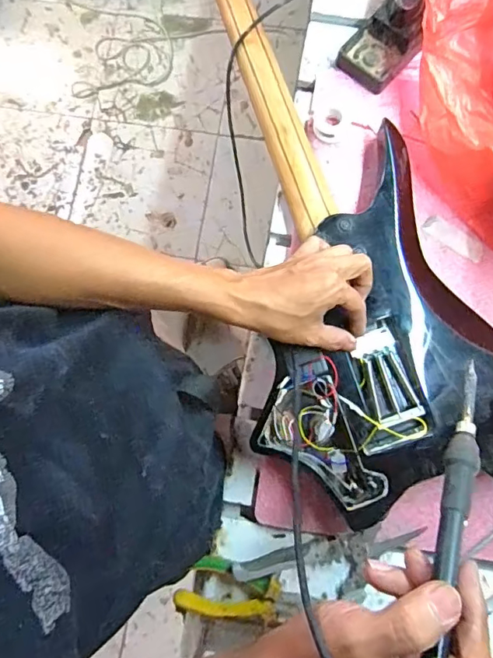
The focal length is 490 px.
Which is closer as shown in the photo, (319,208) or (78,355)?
(78,355)

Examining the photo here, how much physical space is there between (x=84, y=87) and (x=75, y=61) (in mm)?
98

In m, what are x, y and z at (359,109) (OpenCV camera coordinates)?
(0.140, -0.272, 0.572)

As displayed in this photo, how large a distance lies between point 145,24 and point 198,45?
0.183m

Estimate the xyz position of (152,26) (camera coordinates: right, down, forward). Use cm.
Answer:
(-29.4, -95.3, 146.9)

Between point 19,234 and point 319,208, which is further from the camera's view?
point 319,208

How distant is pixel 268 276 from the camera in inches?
17.55

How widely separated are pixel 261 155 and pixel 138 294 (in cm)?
113.5

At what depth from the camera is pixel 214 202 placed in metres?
1.422

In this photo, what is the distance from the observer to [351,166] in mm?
572

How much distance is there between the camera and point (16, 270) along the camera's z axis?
0.381 m

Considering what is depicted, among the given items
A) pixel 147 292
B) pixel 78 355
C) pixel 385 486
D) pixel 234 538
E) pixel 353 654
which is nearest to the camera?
pixel 353 654

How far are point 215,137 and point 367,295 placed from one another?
1117 millimetres

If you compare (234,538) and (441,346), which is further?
(234,538)

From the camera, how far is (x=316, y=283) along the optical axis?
435 mm

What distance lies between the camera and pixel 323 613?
0.978 ft

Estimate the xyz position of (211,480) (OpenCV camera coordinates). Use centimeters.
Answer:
(-3.4, 14.6, 49.8)

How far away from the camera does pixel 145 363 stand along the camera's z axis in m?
0.425

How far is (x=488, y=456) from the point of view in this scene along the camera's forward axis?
0.477m

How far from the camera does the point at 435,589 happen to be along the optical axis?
0.897 feet

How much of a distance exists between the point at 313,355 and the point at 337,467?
0.368 feet

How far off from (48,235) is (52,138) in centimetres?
126.2

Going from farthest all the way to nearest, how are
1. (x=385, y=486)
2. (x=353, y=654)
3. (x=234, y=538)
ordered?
(x=234, y=538)
(x=385, y=486)
(x=353, y=654)
